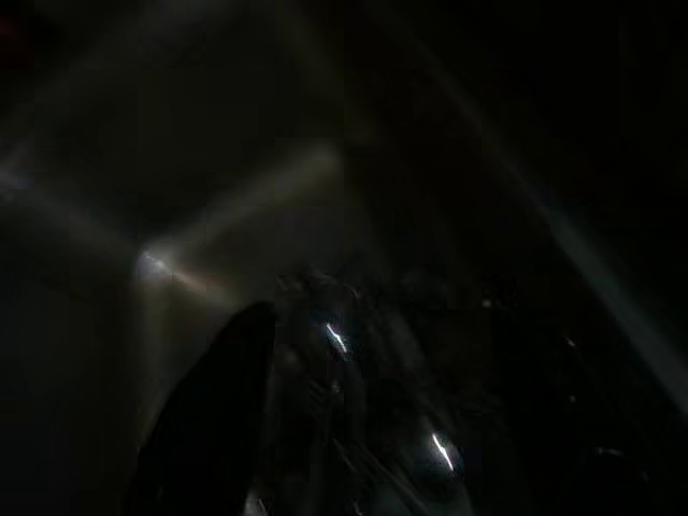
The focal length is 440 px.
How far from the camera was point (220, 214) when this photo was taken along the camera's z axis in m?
0.419

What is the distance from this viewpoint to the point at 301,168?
0.394 meters

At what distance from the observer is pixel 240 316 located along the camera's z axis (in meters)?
0.096
